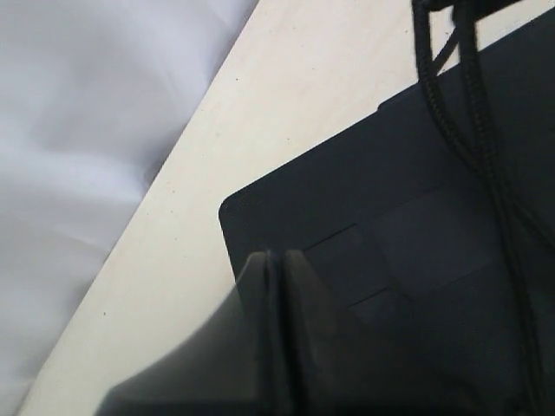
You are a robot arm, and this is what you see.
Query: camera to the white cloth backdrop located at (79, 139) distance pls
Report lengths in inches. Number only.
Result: 14.0
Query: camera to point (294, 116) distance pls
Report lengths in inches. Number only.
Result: 14.5
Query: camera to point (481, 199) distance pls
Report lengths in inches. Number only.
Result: 7.9
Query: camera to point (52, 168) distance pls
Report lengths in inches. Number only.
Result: 13.5
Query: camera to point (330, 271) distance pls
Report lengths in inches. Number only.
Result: 8.8
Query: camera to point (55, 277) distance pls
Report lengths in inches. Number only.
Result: 14.7
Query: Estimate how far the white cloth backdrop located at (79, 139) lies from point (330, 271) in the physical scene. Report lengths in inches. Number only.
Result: 9.7
